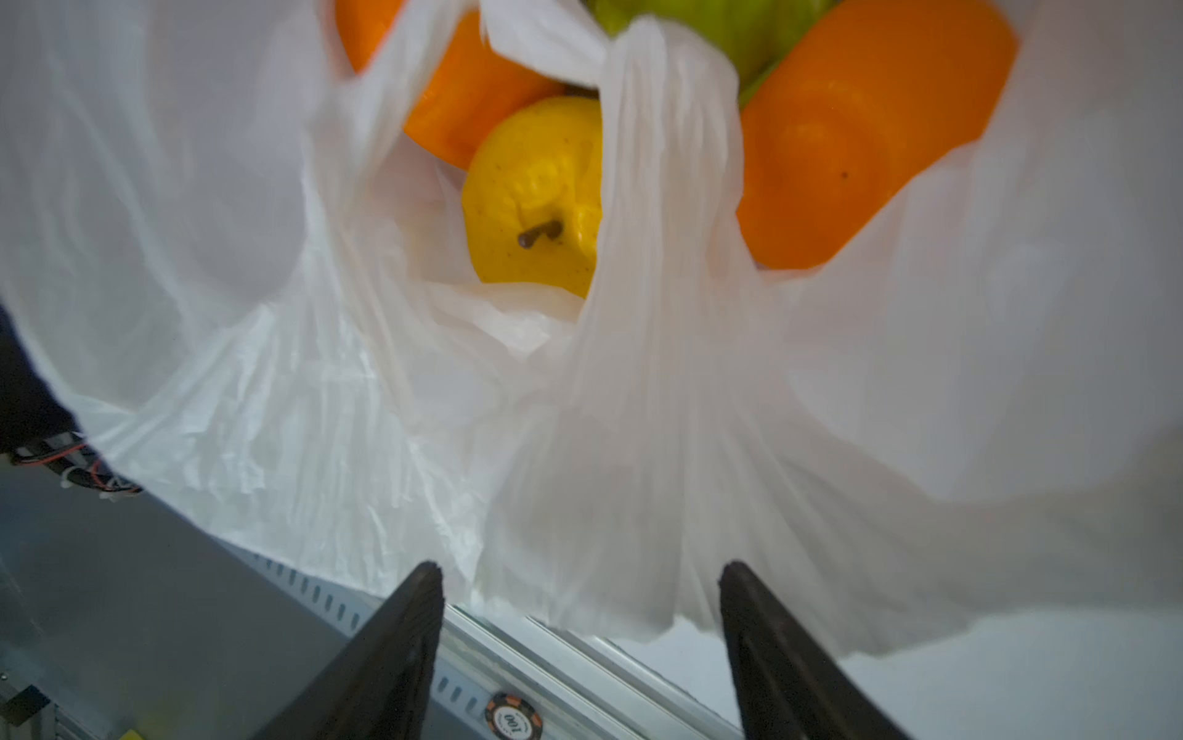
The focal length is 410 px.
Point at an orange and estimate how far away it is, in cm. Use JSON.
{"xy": [885, 88], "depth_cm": 10.0}
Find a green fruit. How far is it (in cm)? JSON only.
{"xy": [753, 29], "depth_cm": 11.1}
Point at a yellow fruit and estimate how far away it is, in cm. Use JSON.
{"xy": [532, 186], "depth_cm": 12.3}
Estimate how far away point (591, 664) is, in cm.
24.9
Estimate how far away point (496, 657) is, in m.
0.27
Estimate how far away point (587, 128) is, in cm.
11.9
